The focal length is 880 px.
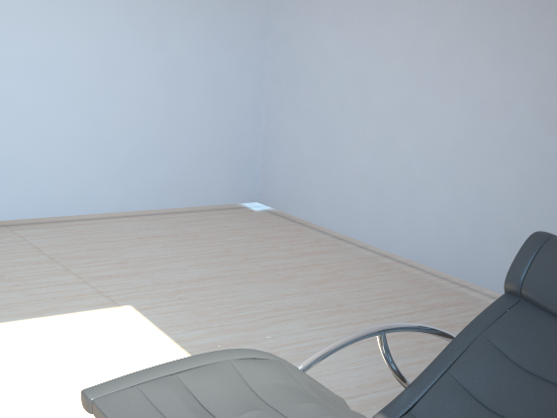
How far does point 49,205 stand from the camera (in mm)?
6632

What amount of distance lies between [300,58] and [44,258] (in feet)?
9.01

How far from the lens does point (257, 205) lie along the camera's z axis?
308 inches

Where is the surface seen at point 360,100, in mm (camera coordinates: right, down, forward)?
(621, -823, 6667)

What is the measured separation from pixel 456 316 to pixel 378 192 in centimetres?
146

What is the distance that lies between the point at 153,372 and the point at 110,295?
281cm

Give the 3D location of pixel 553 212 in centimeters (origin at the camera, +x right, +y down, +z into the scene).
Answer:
(164, 1, 540)

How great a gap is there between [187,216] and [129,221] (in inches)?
21.5

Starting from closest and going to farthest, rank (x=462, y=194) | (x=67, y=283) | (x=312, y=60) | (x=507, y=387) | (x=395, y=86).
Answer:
(x=507, y=387) < (x=67, y=283) < (x=462, y=194) < (x=395, y=86) < (x=312, y=60)

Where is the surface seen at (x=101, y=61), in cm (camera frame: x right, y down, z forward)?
(-136, -113, 662)

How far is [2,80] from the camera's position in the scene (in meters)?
6.18

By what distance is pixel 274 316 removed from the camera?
507cm

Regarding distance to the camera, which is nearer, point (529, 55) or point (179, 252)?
point (529, 55)

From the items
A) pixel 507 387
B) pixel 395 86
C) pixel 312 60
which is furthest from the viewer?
pixel 312 60

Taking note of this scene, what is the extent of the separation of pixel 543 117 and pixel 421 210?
1.18m

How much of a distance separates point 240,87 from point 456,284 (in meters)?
2.58

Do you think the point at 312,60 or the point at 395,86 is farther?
the point at 312,60

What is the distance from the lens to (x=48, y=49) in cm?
634

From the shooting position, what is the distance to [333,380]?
4.27 meters

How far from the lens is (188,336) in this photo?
15.2ft

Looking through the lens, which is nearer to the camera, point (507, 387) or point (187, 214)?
point (507, 387)

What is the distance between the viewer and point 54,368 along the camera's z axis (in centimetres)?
408

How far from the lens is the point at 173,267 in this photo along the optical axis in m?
5.80
